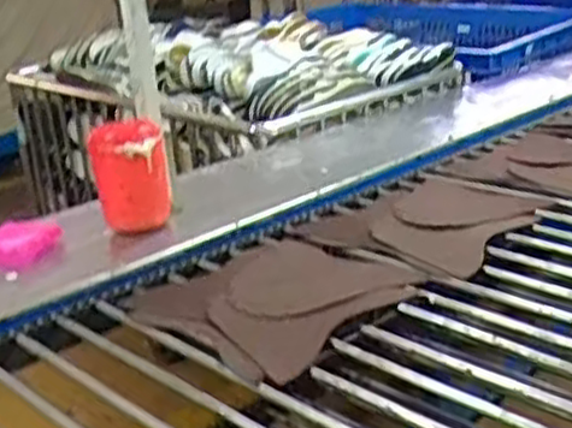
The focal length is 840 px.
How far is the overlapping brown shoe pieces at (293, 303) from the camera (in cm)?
112.6
